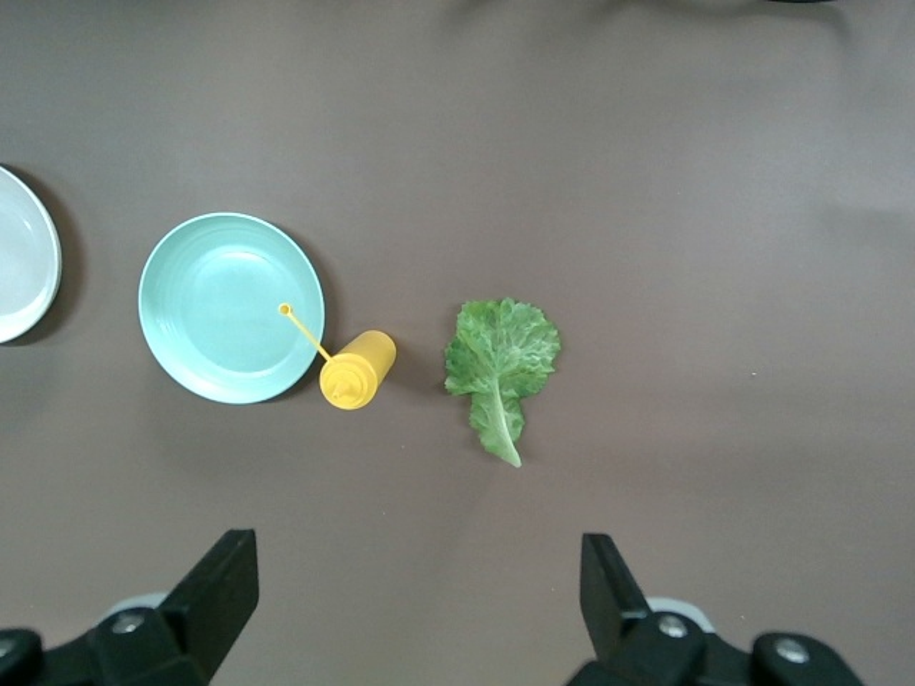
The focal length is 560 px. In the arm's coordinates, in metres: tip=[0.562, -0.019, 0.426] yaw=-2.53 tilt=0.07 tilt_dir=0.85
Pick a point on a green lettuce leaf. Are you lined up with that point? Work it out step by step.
Green lettuce leaf: at (501, 356)
Going straight down, the gripper lands at: (473, 350)
Offset right in the picture ≈ 0.028 m
Offset up in the picture ≈ -0.006 m
Picture right, in the arm's axes = (cos(yaw), sin(yaw)) = (cos(-2.53), sin(-2.53)) = (-0.819, -0.574)
Picture up, in the arm's axes = (-sin(yaw), cos(yaw)) = (0.574, -0.819)
Move = offset right × picture right + offset up × picture up = 0.028 × (-0.819, -0.574) + (-0.006) × (0.574, -0.819) = (-0.026, -0.011) m
Goal = tip + move = (0.562, -0.019) + (-0.026, -0.011) = (0.536, -0.030) m
Length of the move = √((-0.026)² + (-0.011)²) = 0.028 m
Lined up (within 0.02 m)? 0.028 ≥ 0.02, so no
